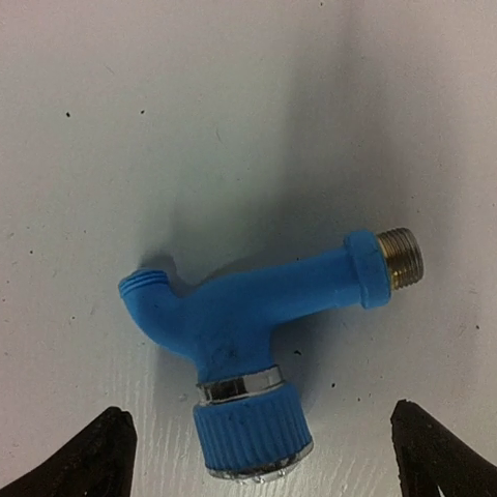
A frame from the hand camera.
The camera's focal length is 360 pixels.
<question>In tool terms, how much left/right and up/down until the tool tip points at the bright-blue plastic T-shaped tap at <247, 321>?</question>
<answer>Translate 0.6 cm left and 1.6 cm up.</answer>
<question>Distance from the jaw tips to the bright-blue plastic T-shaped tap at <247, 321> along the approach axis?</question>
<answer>3.0 cm.</answer>
